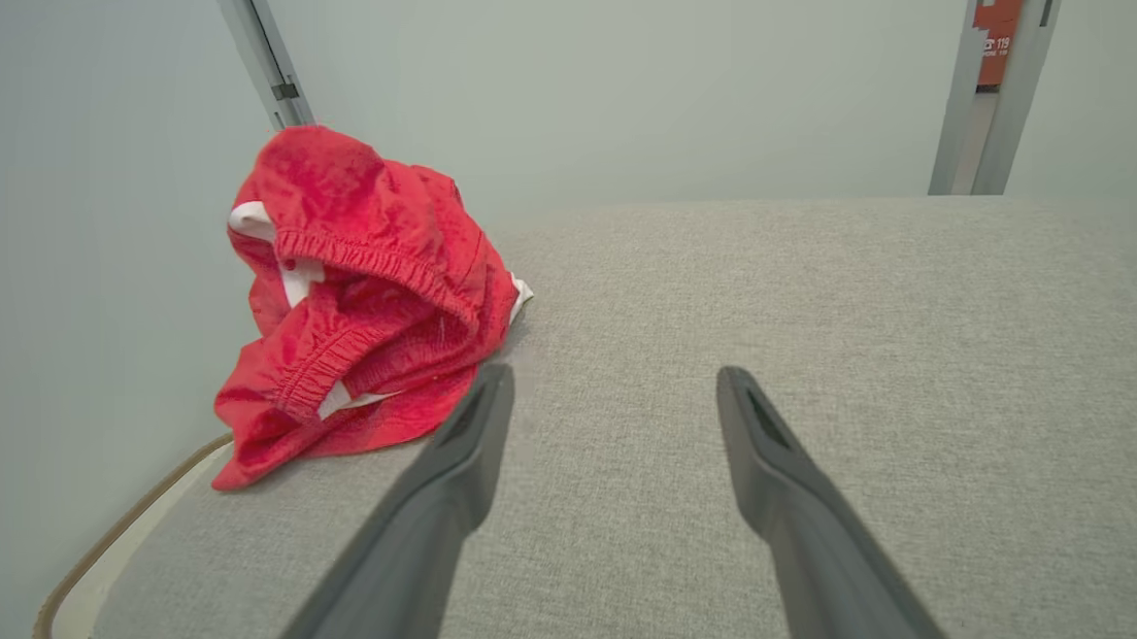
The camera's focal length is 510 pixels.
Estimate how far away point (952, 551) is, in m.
0.183
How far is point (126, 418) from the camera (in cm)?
55.4
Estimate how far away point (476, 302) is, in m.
0.287
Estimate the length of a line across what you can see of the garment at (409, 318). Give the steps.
Real size: about 16.2 cm
Opposite edges: (251, 306), (507, 326)
Size in the image = sqrt((507 - 251)^2 + (326 - 306)^2) = 257 px
